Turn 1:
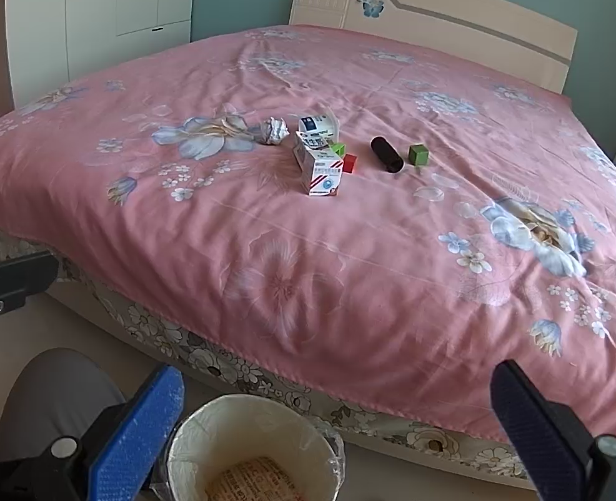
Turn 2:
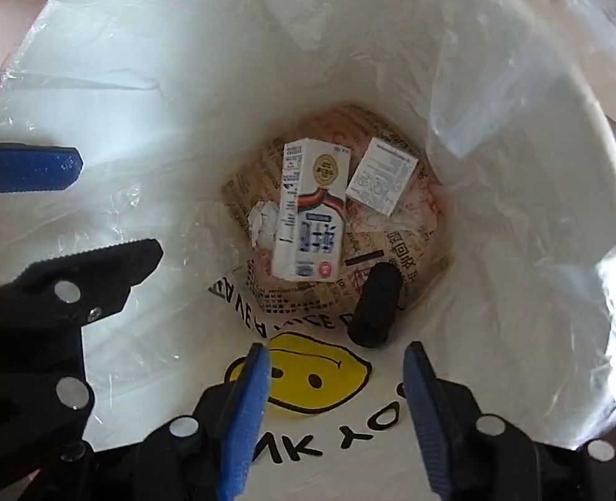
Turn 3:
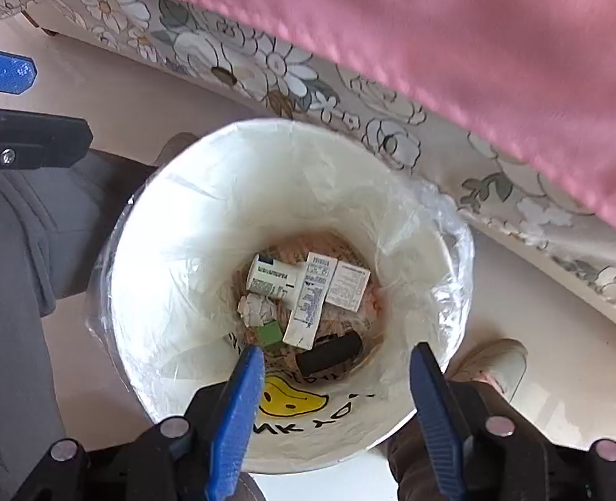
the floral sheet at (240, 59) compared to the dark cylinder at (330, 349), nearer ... floral sheet
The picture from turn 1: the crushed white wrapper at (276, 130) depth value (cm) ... 65.9
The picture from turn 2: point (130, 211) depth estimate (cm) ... 22.5
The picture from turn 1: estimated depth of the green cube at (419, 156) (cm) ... 69.3
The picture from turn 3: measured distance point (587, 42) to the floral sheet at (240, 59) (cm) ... 23.1
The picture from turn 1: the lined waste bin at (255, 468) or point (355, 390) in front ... point (355, 390)
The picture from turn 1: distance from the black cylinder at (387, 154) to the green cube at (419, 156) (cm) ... 6.8
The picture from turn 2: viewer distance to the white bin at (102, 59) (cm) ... 14.5
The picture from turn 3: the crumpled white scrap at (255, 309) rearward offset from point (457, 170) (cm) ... 26.1
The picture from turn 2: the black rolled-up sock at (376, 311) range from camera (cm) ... 31.0
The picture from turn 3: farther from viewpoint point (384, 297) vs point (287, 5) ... point (384, 297)
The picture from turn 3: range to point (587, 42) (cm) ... 8.7
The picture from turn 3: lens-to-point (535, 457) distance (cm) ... 5.8
